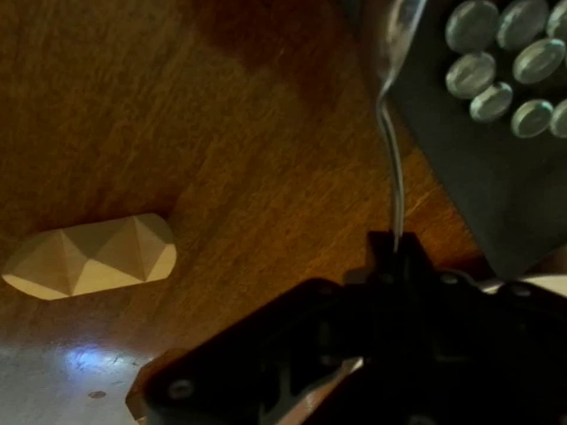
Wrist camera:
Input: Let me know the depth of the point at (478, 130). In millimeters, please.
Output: 199 mm
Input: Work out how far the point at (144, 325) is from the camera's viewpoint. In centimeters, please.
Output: 27.9 cm
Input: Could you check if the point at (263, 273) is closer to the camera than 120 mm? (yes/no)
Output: No
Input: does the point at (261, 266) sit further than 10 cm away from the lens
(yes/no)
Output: Yes
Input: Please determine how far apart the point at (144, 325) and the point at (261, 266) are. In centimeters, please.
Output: 8.8 cm
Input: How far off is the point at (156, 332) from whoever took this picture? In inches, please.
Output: 11.3 in
